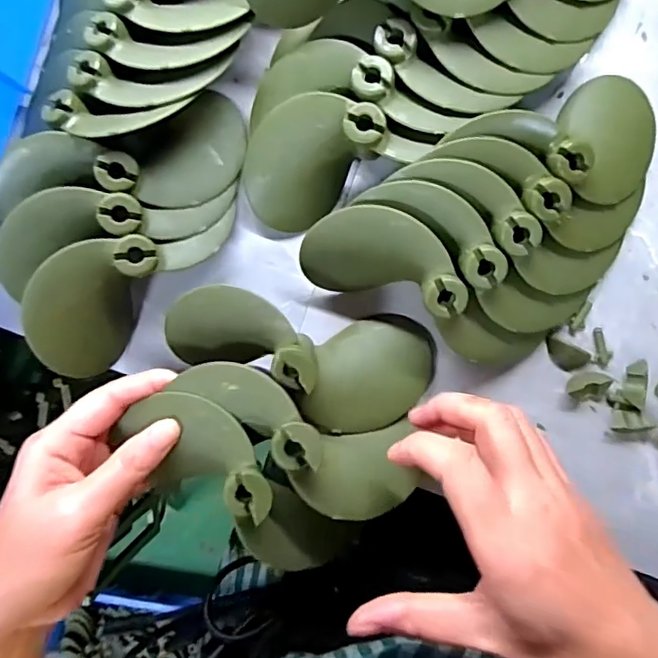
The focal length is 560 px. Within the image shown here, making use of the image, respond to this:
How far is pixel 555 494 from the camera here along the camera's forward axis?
0.263 meters

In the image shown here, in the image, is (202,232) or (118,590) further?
(118,590)

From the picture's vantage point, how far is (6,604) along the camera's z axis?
282 millimetres

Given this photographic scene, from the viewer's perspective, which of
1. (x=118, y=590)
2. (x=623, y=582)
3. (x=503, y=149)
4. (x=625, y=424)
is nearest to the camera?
(x=623, y=582)

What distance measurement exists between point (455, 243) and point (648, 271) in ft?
0.421

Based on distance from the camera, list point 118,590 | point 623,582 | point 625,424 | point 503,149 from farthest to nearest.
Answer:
point 118,590, point 625,424, point 503,149, point 623,582

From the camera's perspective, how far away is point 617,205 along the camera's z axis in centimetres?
31.6

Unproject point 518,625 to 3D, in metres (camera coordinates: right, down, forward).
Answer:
(0.082, 0.126, 0.247)

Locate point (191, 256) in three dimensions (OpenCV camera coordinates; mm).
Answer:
(-81, -44, 329)

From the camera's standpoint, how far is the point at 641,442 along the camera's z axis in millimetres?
334

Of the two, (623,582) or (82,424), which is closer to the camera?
(623,582)

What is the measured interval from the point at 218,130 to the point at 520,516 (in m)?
0.275

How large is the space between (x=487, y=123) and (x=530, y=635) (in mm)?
240

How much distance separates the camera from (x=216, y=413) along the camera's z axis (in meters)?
0.312

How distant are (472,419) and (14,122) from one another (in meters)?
0.337

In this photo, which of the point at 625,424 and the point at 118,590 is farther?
the point at 118,590

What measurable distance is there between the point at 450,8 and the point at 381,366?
0.197m

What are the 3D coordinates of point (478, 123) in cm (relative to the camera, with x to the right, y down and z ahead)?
(7.9, -10.8, 28.2)

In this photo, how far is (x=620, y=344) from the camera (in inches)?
13.01

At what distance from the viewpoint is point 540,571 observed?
9.44 inches

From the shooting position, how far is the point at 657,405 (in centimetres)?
33.0

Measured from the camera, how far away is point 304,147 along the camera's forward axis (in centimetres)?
31.8
